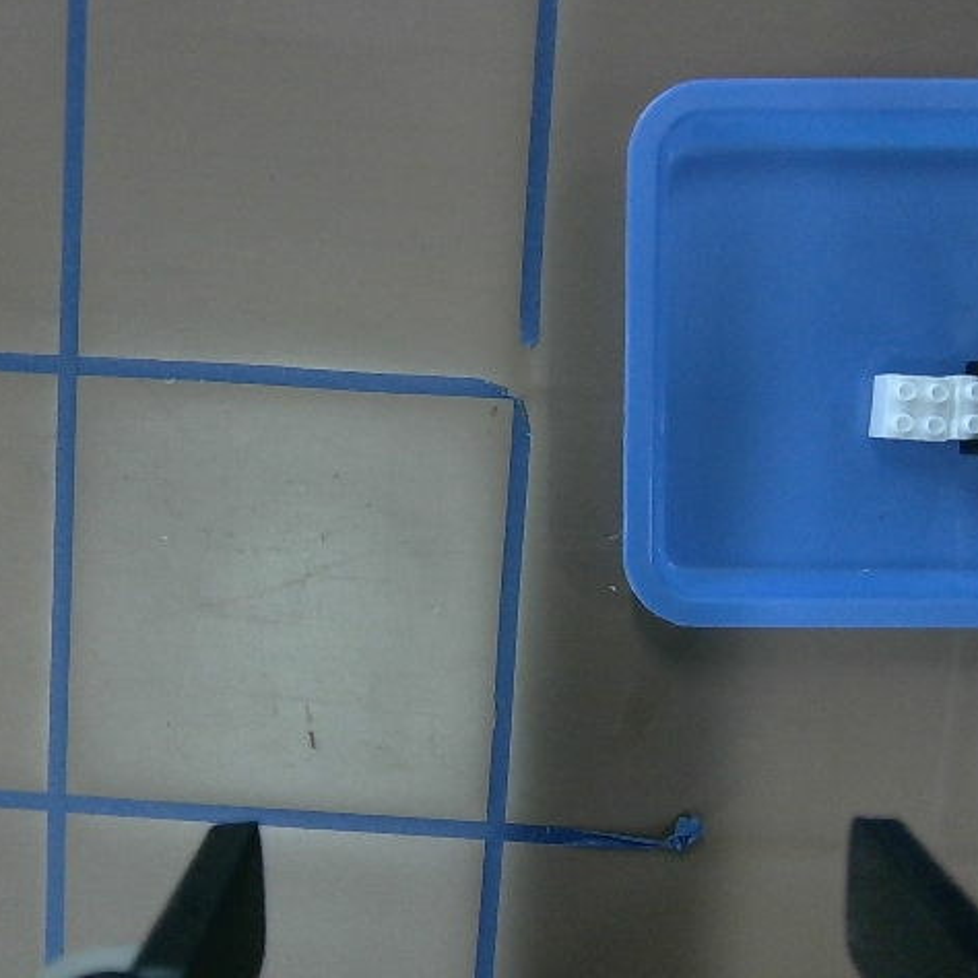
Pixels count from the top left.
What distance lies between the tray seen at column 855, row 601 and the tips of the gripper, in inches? About 14.1 in
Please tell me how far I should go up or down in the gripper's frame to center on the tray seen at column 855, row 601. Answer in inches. 1.3 in down
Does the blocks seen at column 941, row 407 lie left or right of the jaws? Right
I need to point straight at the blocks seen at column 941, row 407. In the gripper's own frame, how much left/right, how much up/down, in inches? 8.4 in to the right, 2.5 in up
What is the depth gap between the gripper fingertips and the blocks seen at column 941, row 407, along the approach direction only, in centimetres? About 32.3 cm
